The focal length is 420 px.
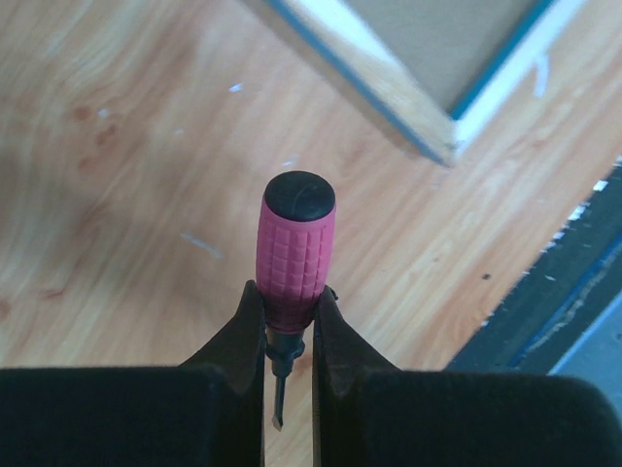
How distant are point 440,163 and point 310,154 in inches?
2.61

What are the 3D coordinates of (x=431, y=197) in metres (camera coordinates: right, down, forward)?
(0.065, -0.020, 0.231)

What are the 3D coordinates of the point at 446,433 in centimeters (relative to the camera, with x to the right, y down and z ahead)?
(1.0, 1.5, 3.2)

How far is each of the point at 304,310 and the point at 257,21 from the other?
0.110m

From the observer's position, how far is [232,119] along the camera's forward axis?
0.171 meters

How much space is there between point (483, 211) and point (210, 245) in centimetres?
16.2

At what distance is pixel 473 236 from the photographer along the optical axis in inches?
10.20

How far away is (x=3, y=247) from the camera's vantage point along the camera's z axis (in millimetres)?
158

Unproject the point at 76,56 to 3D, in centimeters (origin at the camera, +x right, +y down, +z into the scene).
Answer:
(-8.1, -6.1, 14.1)

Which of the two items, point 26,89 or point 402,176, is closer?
point 26,89

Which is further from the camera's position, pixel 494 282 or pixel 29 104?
pixel 494 282

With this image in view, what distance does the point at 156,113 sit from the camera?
159mm

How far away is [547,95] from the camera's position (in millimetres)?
232

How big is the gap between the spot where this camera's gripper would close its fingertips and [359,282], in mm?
96

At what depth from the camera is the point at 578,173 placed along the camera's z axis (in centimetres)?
27.1

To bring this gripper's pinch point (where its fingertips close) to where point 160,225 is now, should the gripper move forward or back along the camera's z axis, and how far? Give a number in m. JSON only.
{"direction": "forward", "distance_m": 0.030}

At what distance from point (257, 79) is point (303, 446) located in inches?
9.46

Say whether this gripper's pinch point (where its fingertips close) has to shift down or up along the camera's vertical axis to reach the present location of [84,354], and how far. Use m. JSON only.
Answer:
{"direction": "down", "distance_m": 0.037}

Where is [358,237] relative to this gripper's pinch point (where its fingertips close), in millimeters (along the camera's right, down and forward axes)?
(31, -18, 75)

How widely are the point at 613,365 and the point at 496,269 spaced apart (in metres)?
0.241

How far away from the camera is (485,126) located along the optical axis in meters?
0.225

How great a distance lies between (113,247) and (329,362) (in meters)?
0.131

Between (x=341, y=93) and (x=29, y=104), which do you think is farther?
(x=341, y=93)

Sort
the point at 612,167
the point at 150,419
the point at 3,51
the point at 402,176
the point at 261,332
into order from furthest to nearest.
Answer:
1. the point at 612,167
2. the point at 402,176
3. the point at 3,51
4. the point at 261,332
5. the point at 150,419

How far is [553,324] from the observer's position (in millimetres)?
334

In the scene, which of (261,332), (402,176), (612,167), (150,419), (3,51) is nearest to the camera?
(150,419)

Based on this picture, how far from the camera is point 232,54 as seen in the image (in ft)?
0.526
